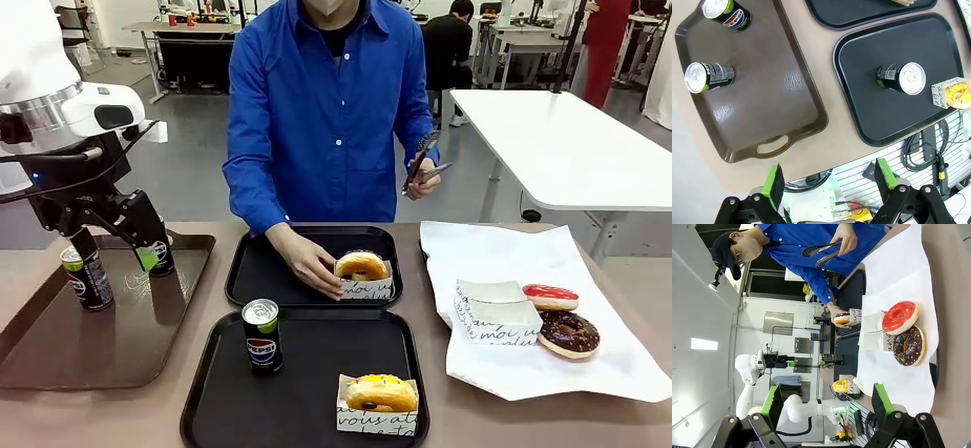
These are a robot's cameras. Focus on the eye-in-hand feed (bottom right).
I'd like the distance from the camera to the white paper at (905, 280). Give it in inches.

14.8 inches

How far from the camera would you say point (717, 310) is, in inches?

136.4 inches

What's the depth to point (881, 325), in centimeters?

44.5 centimeters

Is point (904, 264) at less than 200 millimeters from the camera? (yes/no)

no

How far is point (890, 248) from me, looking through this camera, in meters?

0.429 meters

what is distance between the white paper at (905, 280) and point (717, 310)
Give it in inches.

162.5 inches

